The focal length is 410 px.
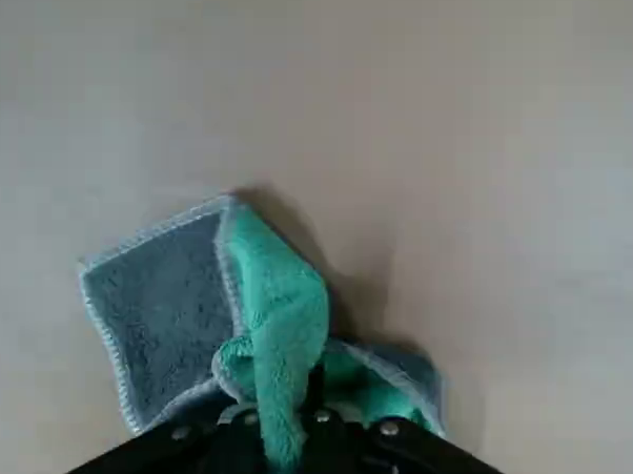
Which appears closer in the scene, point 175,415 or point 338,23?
point 338,23

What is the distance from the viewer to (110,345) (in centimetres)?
15.3

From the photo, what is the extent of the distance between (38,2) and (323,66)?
98 mm

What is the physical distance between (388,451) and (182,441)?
0.05 meters

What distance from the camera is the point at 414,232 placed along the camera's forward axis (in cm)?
13.5

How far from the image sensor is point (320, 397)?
124mm

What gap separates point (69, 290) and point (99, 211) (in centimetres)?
4.1

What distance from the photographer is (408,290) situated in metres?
0.14

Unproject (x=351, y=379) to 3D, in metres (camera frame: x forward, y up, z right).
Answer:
(0.135, -0.048, 0.012)

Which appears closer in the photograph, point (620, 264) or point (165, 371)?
point (620, 264)

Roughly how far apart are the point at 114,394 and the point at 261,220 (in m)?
0.12

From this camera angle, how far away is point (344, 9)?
0.12 m

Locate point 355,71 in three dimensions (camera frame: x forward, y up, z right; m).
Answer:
(0.123, 0.050, 0.012)

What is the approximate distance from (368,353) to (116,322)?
0.09 meters

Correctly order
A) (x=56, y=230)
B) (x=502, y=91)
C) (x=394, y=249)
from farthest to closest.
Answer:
(x=56, y=230), (x=394, y=249), (x=502, y=91)

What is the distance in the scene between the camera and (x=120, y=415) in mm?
191

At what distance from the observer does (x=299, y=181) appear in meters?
0.14

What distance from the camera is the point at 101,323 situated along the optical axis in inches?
6.03

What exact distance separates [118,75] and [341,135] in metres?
0.08

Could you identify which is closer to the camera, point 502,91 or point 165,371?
point 502,91

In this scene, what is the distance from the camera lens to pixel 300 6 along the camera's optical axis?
0.12m

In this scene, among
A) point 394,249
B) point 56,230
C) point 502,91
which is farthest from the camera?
point 56,230

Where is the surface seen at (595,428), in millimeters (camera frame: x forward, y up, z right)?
(146, -70, 102)
